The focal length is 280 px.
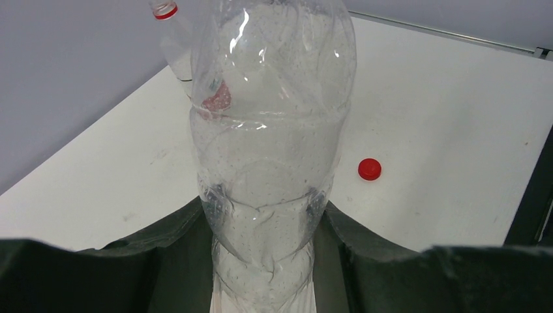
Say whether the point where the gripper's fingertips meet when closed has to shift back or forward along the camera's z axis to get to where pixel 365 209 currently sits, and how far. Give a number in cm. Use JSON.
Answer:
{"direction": "forward", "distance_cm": 23.3}

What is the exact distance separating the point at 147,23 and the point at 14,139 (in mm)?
334

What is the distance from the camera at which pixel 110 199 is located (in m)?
0.47

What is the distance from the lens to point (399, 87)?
497 millimetres

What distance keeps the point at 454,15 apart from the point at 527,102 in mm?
252

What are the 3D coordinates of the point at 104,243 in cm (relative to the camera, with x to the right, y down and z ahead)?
(-25.8, 12.6, 42.4)

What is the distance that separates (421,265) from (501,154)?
46.4cm

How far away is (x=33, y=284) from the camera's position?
0.114ft

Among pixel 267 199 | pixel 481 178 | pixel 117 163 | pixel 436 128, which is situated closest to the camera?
pixel 267 199

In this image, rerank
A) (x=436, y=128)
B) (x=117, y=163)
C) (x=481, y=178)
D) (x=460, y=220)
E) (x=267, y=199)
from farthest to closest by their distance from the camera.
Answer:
1. (x=117, y=163)
2. (x=436, y=128)
3. (x=481, y=178)
4. (x=460, y=220)
5. (x=267, y=199)

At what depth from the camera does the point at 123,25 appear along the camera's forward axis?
556 mm

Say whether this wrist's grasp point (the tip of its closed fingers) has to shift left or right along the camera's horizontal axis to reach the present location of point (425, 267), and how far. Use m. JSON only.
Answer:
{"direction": "right", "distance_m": 0.026}

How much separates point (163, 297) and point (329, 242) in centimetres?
4.7

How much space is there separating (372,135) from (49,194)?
56.9 cm

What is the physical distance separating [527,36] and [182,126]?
2.196 ft

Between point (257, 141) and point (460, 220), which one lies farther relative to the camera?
point (460, 220)

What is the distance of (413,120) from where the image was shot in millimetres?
452

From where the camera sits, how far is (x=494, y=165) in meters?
0.39

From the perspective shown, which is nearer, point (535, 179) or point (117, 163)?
point (535, 179)

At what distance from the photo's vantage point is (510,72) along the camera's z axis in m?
0.47

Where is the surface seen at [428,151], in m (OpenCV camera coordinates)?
(0.227, -0.013, 0.416)

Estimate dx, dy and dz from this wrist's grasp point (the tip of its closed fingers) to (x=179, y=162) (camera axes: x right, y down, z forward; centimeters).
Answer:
(-16.1, -1.4, 34.0)

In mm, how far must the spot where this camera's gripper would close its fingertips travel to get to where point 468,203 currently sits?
337

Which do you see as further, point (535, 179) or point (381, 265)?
point (535, 179)

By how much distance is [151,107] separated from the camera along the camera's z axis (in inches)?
23.03

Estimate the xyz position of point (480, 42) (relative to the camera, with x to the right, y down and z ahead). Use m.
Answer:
(0.403, -0.231, 0.545)

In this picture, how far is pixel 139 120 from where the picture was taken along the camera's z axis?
1.865ft
